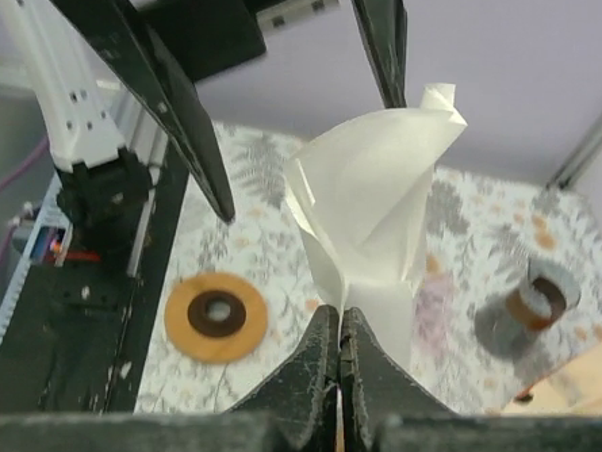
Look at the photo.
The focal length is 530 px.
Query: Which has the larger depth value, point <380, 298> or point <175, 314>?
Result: point <175, 314>
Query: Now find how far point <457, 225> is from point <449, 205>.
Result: 1.7 inches
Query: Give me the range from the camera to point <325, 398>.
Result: 3.3 inches
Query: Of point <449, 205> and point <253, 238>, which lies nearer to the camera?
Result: point <253, 238>
